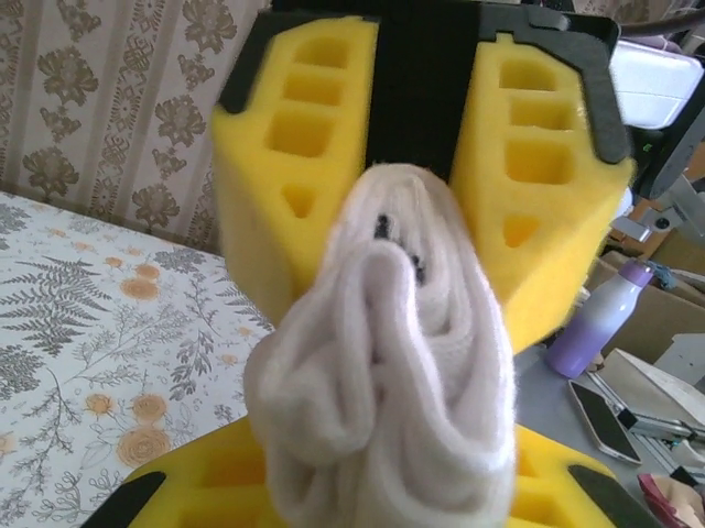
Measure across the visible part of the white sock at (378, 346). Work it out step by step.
Physical size: about 3.1 cm
Edge pixels: (255, 349), (509, 344)
Apparent size = sqrt((509 - 255)^2 + (349 - 344)^2) = 254 px
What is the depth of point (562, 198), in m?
0.062
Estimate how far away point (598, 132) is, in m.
0.071
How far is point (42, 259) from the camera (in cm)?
47.0
